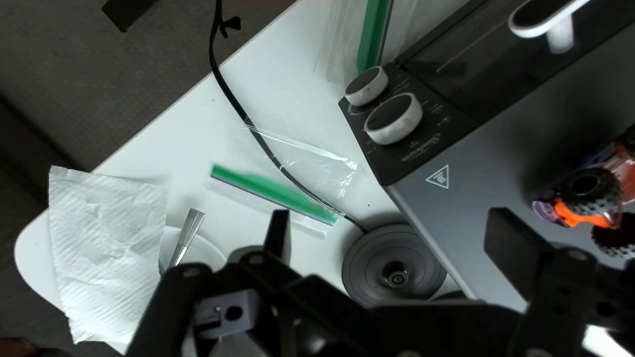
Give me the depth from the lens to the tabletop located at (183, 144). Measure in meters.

Estimated at 0.435 meters.

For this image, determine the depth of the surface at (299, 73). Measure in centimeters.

40.5 centimeters, roughly.

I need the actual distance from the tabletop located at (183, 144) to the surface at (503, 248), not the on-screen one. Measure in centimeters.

38.1 centimeters

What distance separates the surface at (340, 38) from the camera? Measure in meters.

0.390 meters or so.

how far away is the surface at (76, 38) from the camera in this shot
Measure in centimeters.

The depth is 113.2 centimeters.

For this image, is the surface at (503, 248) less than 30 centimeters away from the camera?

yes

